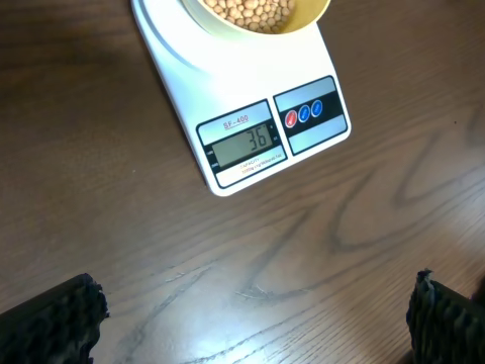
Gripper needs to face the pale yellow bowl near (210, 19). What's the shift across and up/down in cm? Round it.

3cm left, 7cm up

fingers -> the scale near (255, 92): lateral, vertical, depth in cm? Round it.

0cm left, 2cm up, 21cm forward

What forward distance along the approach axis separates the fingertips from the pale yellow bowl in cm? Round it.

roughly 17cm

